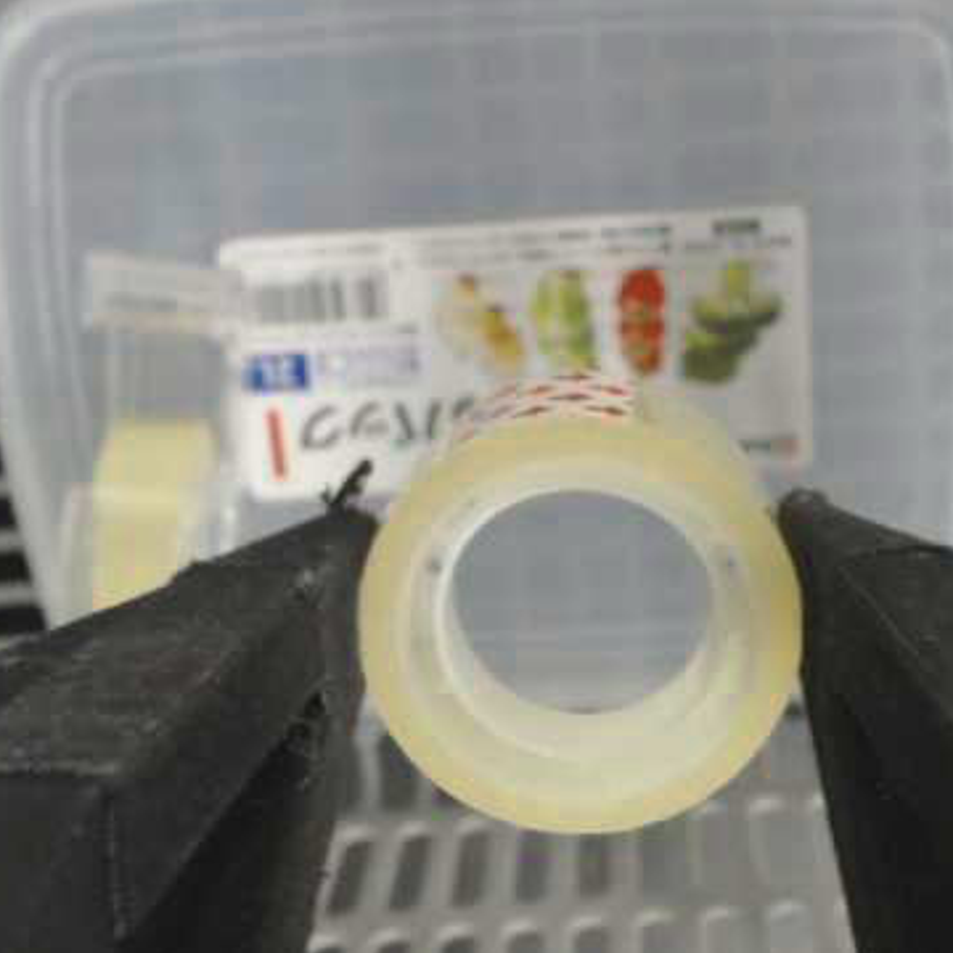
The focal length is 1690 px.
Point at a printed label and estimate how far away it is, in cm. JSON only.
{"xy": [374, 334], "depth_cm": 33.8}
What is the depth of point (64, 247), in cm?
33.1
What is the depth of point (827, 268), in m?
0.33
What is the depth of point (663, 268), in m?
0.33
